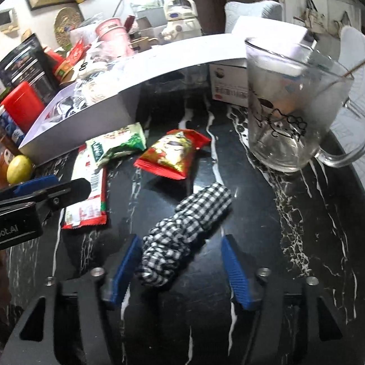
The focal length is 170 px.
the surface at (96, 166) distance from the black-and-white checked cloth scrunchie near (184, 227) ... 12.7cm.
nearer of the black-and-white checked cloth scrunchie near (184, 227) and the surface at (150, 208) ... The black-and-white checked cloth scrunchie near (184, 227).
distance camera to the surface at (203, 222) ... 12.4cm.
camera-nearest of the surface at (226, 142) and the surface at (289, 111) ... The surface at (289, 111).
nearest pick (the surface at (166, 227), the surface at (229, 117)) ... The surface at (166, 227).
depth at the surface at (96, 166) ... 17.9cm.
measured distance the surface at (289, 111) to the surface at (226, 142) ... 9.3cm.
